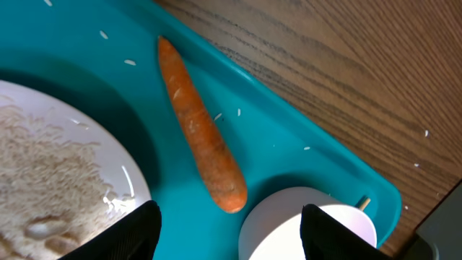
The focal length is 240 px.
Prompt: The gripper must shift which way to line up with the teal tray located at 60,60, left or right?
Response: For the teal tray located at 60,60, it's left.

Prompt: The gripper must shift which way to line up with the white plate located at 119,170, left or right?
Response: For the white plate located at 119,170, it's left.

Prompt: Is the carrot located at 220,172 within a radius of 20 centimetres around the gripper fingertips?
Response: yes

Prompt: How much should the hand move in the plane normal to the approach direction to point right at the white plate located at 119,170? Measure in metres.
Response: It's 0.077 metres left and 0.025 metres down in the gripper's frame.

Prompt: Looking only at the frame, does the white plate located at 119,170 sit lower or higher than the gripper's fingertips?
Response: The white plate located at 119,170 is higher in the frame.

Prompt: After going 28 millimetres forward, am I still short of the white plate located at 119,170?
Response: yes

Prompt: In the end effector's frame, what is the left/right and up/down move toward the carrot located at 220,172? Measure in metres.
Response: Aligning the claw with the carrot located at 220,172 in gripper coordinates takes 0.007 metres left and 0.024 metres down.

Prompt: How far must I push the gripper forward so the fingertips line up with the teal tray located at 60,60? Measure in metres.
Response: 0.072 metres.

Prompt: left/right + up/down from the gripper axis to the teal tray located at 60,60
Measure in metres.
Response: The alignment correction needed for the teal tray located at 60,60 in the tool frame is 0.102 metres left and 0.049 metres up.

